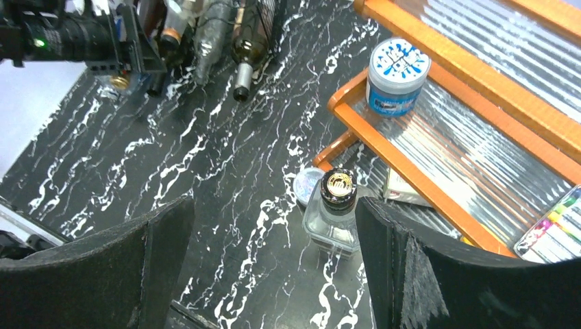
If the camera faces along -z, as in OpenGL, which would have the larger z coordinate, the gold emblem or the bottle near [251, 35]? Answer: the gold emblem
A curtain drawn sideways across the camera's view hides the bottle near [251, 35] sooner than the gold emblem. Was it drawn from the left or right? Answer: left
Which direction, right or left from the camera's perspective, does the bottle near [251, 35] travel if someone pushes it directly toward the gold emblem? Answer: right
